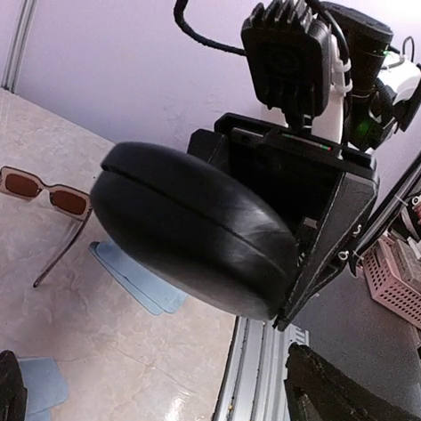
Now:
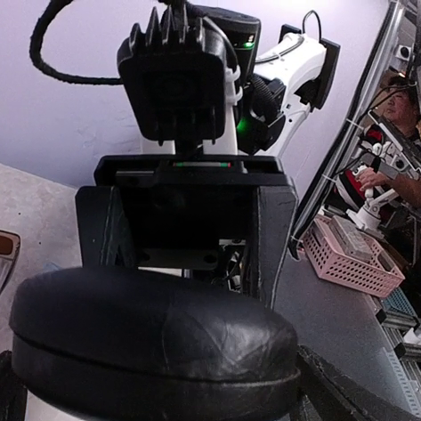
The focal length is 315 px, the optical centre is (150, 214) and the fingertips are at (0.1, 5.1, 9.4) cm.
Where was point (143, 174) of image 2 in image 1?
[254, 135]
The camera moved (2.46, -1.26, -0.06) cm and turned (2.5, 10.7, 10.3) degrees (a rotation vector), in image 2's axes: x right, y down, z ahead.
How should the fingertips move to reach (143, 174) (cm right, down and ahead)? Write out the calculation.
Same point in image 1: (254, 135)
Lens distortion: too large to triangulate
Depth ≈ 15.8 cm
Right of the camera = (x − centre x) × depth / focal length = (143 − 150) × 15.8 / 315 = -0.4 cm
Down from the camera = (y − centre y) × depth / focal length = (174 − 214) × 15.8 / 315 = -2.0 cm
From the fingertips = (right, down, depth) − fingertips = (-0.4, -2.0, 15.8) − (0.1, 5.1, 9.4) = (-0.5, -7.1, 6.4) cm
Would closing now pinch that exact spot? no
